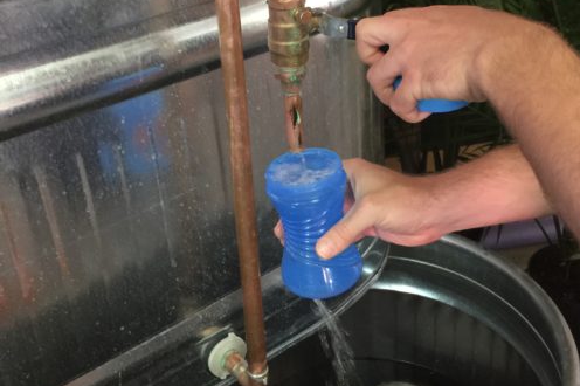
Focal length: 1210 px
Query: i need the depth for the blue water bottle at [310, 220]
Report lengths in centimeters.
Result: 111.0 centimeters
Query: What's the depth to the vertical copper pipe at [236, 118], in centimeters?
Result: 112.2 centimeters
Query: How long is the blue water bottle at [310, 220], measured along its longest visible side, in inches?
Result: 5.4 inches
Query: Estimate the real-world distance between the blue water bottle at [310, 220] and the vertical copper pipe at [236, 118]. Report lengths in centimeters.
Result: 11.7 centimeters
